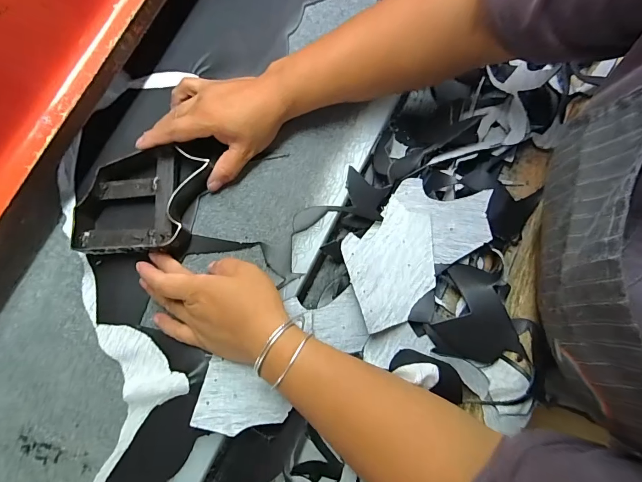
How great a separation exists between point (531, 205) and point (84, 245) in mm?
470

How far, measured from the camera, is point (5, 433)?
346 millimetres

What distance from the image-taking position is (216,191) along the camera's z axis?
0.393 metres

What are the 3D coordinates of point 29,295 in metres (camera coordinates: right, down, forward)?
(-0.303, 0.057, 0.374)

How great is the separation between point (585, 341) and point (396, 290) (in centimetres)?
17.5

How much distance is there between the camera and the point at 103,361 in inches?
14.31

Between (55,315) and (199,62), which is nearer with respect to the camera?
(55,315)

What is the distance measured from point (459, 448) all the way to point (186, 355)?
10.14 inches

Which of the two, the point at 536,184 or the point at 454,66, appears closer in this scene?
the point at 454,66

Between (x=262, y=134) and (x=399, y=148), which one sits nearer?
(x=262, y=134)

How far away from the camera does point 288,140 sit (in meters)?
0.404

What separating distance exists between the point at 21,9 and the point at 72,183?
0.541ft

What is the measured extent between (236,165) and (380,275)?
0.622 ft

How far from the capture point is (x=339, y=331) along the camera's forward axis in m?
0.379

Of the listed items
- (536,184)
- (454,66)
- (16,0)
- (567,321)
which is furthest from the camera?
(536,184)

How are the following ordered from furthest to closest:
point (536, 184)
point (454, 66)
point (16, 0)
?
point (536, 184)
point (454, 66)
point (16, 0)

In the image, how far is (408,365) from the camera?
32.8 centimetres

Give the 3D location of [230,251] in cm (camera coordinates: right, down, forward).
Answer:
(-9.5, 1.1, 38.2)

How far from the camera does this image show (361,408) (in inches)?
11.14

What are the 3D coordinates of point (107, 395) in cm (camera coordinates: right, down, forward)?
(-21.1, 15.3, 35.5)

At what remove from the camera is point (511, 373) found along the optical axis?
12.85 inches

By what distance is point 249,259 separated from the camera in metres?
0.379

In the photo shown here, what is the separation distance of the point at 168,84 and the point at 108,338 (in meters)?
0.286
